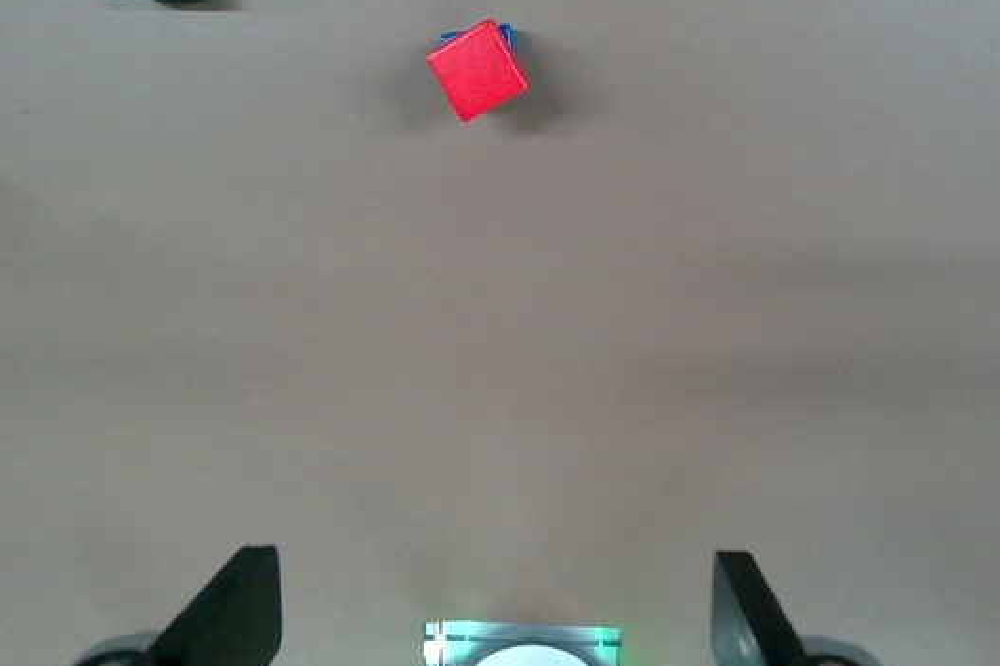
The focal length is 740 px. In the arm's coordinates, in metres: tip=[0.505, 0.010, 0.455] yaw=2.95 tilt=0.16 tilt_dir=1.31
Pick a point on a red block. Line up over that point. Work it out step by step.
Red block: pixel (478, 69)
Going straight down, the gripper lands at: (539, 219)
Gap right in the image ≈ -0.038 m
Gap up in the image ≈ 0.115 m
Image right, in the arm's axes = (cos(yaw), sin(yaw)) = (cos(2.95), sin(2.95)) = (-0.982, 0.190)
Image up, in the arm's axes = (-sin(yaw), cos(yaw)) = (-0.190, -0.982)
Move = gap right * image right + gap up * image up = -0.038 * (-0.982, 0.190) + 0.115 * (-0.190, -0.982) = (0.015, -0.120) m
New position = tip + move = (0.505, 0.010) + (0.015, -0.120) = (0.520, -0.110) m
Length of the move = sqrt(0.015^2 + (-0.120)^2) = 0.121 m
Lined up before moving (within 0.02 m)? 0.121 >= 0.02, so no
